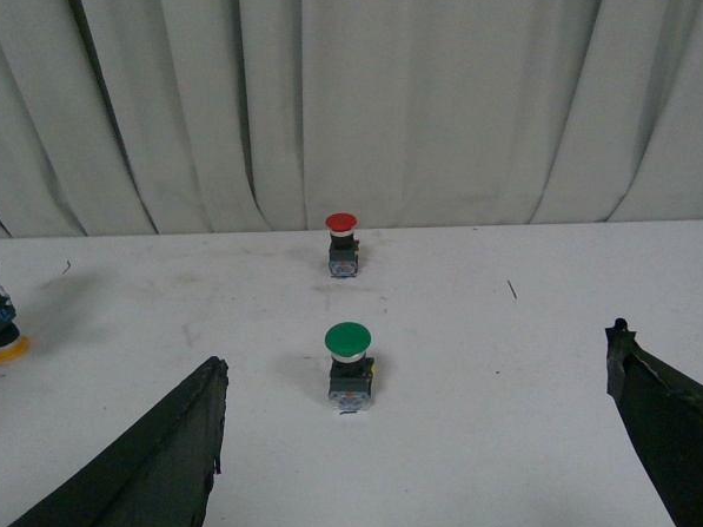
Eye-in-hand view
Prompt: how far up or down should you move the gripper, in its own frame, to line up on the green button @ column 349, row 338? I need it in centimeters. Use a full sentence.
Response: The TCP, moving up or down in the tool frame to center on the green button @ column 349, row 338, needs to go 18.6 cm down.

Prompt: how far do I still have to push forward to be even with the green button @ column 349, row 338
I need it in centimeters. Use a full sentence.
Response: For the fingertips to be even with the green button @ column 349, row 338, the arm must advance 22.5 cm.

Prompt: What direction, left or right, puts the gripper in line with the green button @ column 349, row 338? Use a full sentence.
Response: In the photo, the green button @ column 349, row 338 is found to the left of the gripper.

